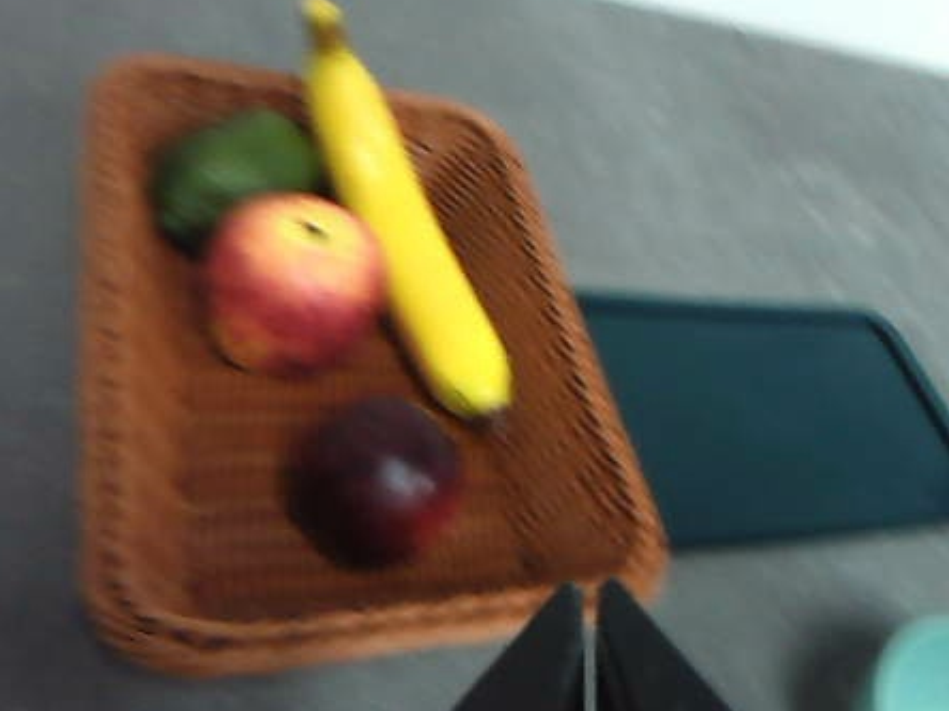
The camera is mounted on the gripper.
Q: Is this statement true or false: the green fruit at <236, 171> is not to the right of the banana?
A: true
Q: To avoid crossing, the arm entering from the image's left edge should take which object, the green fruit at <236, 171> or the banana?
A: the green fruit
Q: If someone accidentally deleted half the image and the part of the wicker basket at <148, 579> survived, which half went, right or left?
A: right
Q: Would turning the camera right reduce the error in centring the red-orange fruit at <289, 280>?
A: no
